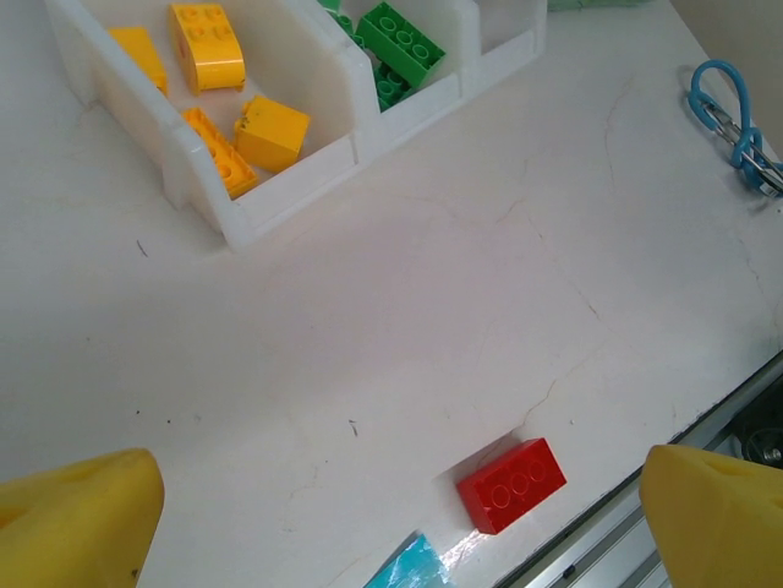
> Select left or right: where is the gripper relative to the red lego at (523, 477) in the picture?
A) left
B) right
A
> For the gripper to distance itself from the yellow brick at (270, 129), does it need to move left or right?
A) right
B) left
A
> The red lego at (523, 477) is where the green brick at (398, 43) has to end up. Which way does it move, left or right?
A) right
B) left
A
> Compared with the green brick at (398, 43), is the red lego at (523, 477) down or up in the picture?
A) up
B) down
B
